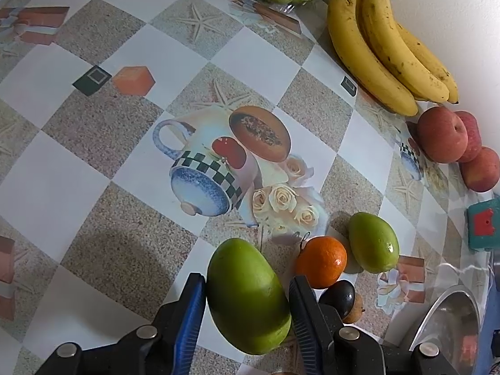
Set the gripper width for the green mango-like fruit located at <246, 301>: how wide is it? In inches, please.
1.4 inches.
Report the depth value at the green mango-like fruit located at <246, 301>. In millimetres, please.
110 millimetres.
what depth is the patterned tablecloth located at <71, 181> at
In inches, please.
5.9 inches.
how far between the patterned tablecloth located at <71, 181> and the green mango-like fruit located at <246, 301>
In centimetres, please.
13.1 centimetres.
